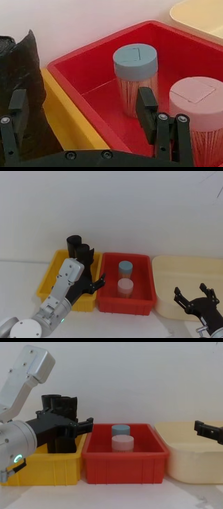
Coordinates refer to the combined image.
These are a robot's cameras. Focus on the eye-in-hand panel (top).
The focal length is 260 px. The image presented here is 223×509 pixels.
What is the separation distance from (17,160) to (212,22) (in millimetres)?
438

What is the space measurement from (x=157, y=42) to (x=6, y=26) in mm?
230

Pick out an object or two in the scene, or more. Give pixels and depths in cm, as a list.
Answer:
- garbage bag (7, 81): 17.4 cm

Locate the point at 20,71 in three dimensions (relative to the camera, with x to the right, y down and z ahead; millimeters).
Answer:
(-67, -9, 180)

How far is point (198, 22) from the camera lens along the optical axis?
454 millimetres

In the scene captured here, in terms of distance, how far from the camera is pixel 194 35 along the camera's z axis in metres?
0.36

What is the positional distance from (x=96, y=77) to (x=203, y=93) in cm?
19.8

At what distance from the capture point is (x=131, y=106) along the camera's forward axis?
33.2 cm

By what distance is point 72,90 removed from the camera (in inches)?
11.57

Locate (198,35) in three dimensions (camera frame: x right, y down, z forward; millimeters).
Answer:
(114, -64, 353)

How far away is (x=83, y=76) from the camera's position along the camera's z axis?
38.4cm

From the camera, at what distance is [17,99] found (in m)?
0.16

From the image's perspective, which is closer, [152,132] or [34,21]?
[152,132]

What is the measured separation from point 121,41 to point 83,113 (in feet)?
0.56

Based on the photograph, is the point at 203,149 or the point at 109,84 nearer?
the point at 203,149

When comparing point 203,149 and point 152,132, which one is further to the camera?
point 203,149

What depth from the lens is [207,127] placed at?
0.22m

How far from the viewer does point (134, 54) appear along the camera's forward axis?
311mm
